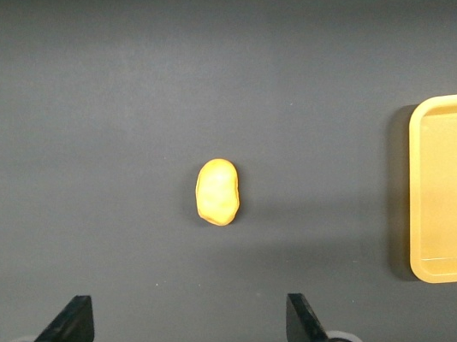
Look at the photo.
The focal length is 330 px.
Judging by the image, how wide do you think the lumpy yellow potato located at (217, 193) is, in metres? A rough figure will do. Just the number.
0.06
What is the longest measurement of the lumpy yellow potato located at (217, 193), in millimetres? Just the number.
92
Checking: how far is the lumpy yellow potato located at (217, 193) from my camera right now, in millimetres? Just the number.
443
